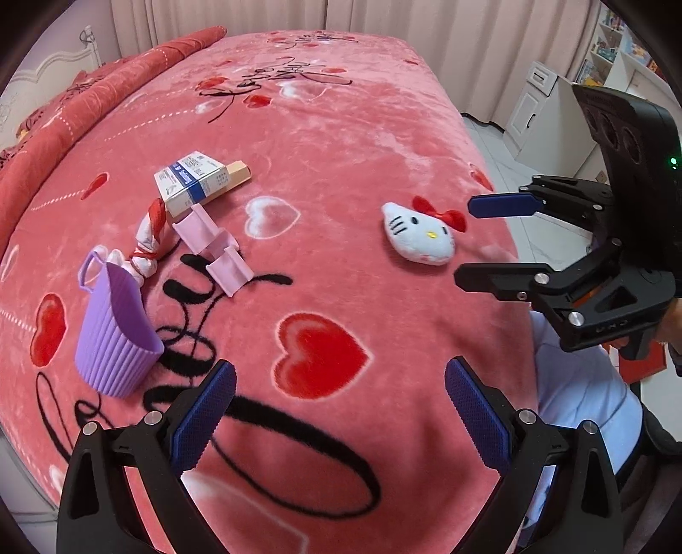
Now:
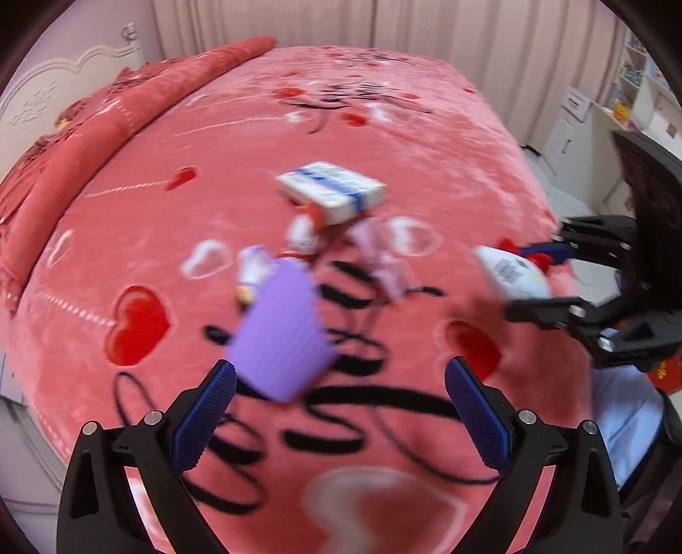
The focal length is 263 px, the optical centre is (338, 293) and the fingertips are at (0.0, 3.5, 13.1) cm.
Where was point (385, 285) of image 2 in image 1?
[217, 277]
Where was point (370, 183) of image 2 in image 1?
[216, 165]
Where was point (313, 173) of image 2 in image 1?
[178, 166]
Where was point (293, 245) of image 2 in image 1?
[139, 244]
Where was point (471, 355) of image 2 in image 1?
[320, 353]
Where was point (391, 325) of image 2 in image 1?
[224, 320]
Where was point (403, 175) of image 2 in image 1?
[284, 151]
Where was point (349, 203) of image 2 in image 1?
[185, 191]
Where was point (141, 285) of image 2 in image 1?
[52, 293]
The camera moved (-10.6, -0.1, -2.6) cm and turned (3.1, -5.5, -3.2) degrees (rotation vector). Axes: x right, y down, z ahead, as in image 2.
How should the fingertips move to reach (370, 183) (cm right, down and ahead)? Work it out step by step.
In image 1: (216, 165)
Lens distortion: too large to triangulate
Depth ≈ 22.0 cm
Right of the camera ≈ 2.9 cm
Down from the camera ≈ -9.9 cm
From the fingertips = (right, down, depth) - fingertips = (2.9, -9.9, 22.0) - (0.0, 3.5, 13.1) = (2.9, -13.4, 8.9) cm
Would the fingertips close on that exact spot? no
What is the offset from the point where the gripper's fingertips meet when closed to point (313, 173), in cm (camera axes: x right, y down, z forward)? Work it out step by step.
In image 1: (178, 166)
Lens distortion: too large to triangulate
Depth ≈ 25.4 cm
Right of the camera ≈ -2.6 cm
Down from the camera ≈ -12.6 cm
From the fingertips = (right, down, depth) - fingertips = (-2.6, -12.6, 25.4) - (0.0, 3.5, 13.1) = (-2.6, -16.1, 12.3) cm
Would the fingertips close on that exact spot? no
